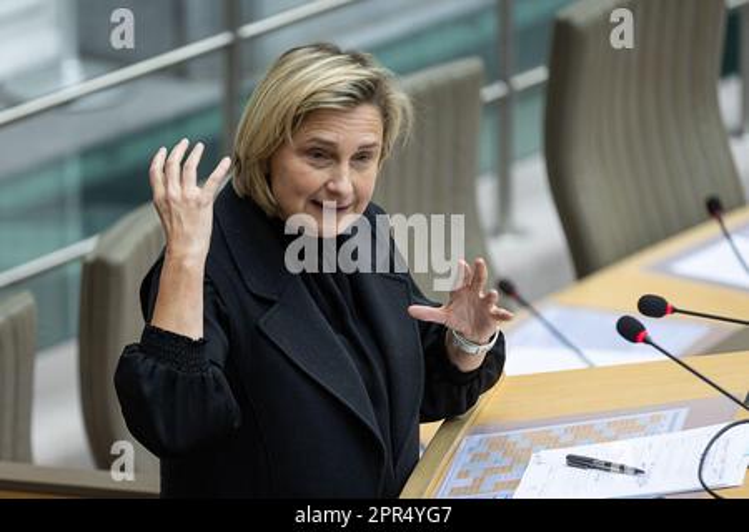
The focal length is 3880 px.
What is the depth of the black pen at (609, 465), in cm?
509.8
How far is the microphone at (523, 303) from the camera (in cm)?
789.6
